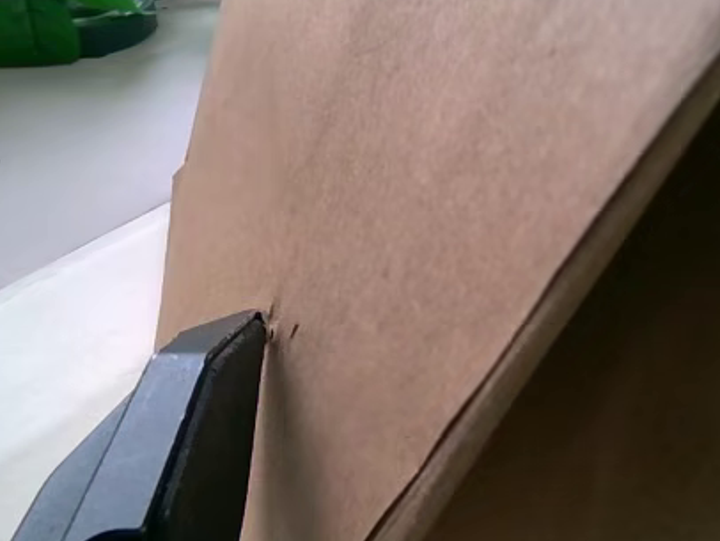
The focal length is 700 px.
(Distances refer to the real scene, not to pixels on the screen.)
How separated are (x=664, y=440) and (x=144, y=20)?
35.8 centimetres

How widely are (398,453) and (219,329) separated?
3.7 cm

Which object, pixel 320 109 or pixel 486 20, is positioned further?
pixel 320 109

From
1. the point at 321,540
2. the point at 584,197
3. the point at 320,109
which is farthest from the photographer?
the point at 320,109

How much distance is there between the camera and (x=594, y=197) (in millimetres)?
51

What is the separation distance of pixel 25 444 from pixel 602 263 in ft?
0.49

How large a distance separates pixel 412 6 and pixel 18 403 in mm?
140

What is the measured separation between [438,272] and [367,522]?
25 millimetres

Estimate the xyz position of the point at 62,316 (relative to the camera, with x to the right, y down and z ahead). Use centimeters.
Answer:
(-8.3, 1.3, 19.8)

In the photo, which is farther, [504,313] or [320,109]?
[320,109]

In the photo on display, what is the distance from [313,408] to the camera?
0.279ft

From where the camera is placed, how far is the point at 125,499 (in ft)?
0.20

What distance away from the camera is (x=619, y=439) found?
0.07 metres

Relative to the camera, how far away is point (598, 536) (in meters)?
0.07

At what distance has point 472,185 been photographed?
0.07 m

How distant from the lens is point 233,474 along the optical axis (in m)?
0.08

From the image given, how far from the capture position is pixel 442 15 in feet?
0.25

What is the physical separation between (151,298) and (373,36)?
5.30 inches

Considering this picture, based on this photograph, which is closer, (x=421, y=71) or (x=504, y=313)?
(x=504, y=313)

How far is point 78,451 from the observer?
68 mm

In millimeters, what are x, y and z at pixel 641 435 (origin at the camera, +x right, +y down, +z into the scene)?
(28, 16, 67)

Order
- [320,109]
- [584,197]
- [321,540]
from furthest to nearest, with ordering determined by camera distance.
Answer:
[320,109], [321,540], [584,197]

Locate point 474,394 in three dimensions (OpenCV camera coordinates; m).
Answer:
(0.009, 0.010, 0.057)
